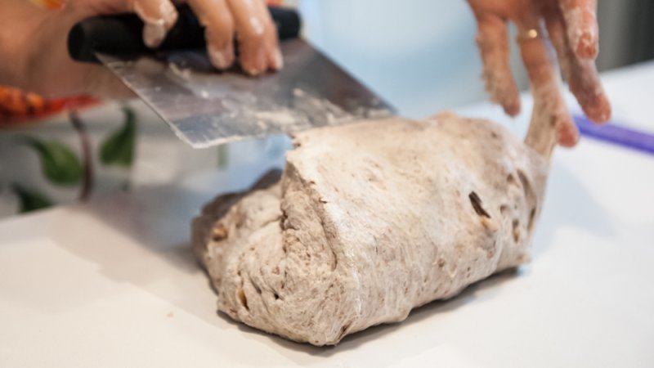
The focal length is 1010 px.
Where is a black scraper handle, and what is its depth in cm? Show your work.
Location: (132, 33)
Edges: (68, 40), (298, 20)
Size in pixels = √((298 - 68)² + (40 - 20)²) = 231 px
Physical size ≈ 14.0 cm
Distance = focal length × physical size / size in pixels = 1010 × 14.0 / 231 = 61.2 cm
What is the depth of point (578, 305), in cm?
56.2
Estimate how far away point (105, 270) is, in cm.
60.6
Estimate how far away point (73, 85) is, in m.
0.696
